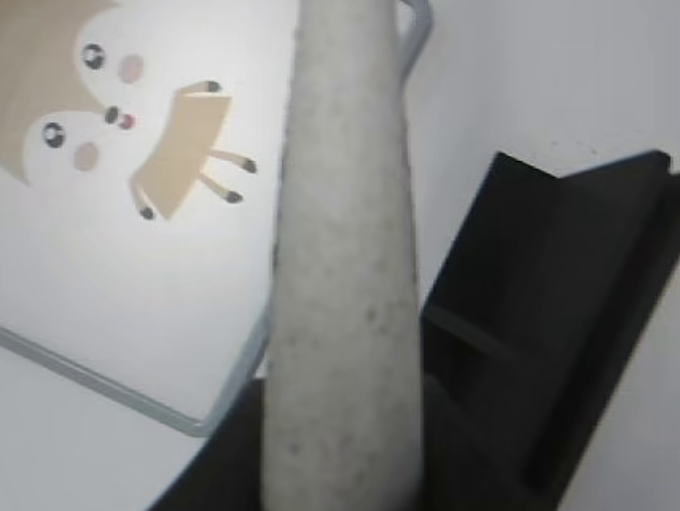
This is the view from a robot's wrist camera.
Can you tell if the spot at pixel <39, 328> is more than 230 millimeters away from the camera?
Yes
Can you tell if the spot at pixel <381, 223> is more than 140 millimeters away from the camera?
No
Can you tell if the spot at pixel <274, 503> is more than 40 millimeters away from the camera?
Yes
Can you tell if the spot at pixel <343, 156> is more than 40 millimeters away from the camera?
Yes
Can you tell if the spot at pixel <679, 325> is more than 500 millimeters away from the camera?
No
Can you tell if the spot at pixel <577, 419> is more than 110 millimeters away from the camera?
Yes
